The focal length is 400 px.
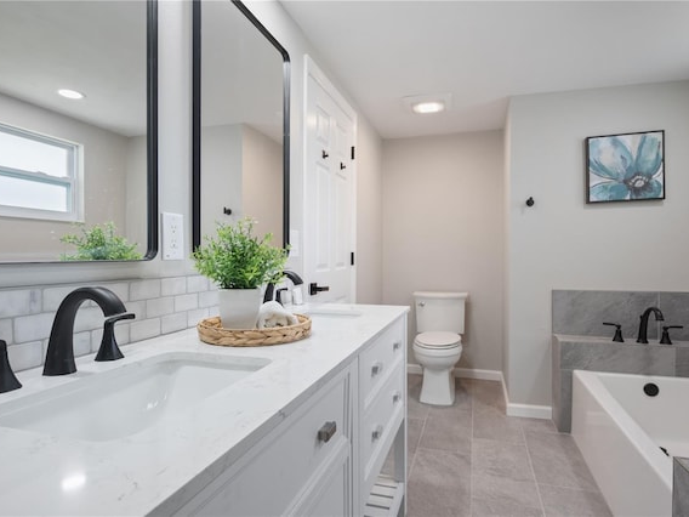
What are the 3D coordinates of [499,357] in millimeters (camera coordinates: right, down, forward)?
(1430, 913, 3689)

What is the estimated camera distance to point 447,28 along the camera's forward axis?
2057 millimetres

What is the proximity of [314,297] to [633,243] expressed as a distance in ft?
7.21

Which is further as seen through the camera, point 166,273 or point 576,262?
point 576,262

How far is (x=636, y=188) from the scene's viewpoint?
2.66 m

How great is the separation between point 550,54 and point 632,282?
1.60 meters

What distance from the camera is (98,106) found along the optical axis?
99cm

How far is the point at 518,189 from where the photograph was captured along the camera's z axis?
2.88 m

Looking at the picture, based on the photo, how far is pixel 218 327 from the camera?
1165mm

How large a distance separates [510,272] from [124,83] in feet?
8.73

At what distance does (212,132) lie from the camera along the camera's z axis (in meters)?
1.39

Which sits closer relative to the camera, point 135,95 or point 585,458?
point 135,95

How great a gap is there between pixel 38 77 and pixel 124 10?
35 cm

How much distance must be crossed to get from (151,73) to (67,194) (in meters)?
0.46

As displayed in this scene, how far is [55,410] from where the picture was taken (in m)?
0.71

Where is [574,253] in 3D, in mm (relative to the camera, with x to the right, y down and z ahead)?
(1611, -38, 2790)

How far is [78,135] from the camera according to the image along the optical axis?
934mm

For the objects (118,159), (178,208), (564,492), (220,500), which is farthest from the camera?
(564,492)

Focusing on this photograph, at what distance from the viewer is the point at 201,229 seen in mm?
1336

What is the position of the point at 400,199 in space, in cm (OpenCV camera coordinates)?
(55, -58, 393)

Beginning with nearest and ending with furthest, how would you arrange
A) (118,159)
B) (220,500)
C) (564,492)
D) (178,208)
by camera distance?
(220,500)
(118,159)
(178,208)
(564,492)

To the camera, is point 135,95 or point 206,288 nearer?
point 135,95

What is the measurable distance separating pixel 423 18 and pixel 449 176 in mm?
1965
